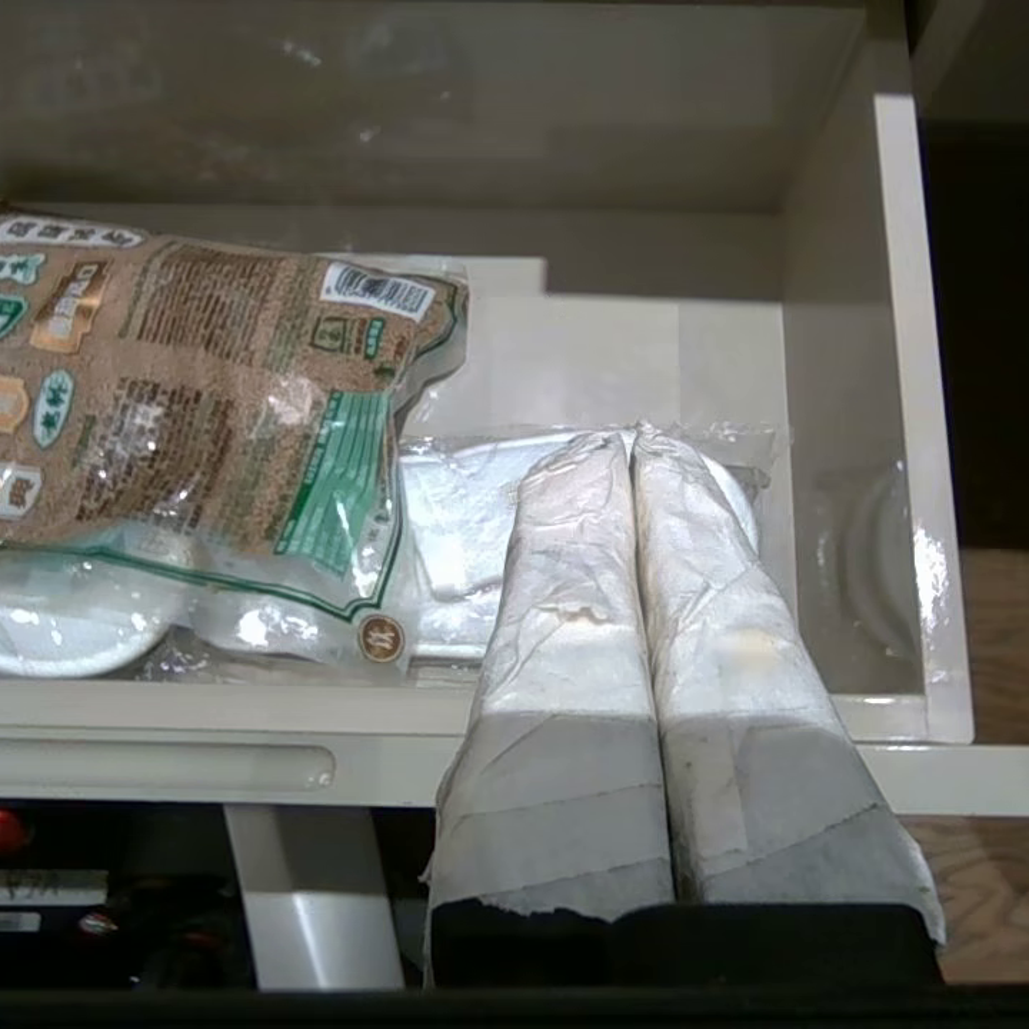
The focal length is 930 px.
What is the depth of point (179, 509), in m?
0.402
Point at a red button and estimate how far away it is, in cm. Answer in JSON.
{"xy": [0, 831], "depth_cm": 55.5}
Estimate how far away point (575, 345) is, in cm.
48.8
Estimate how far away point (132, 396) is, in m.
0.419
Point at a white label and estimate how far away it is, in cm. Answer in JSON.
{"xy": [393, 295], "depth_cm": 44.9}
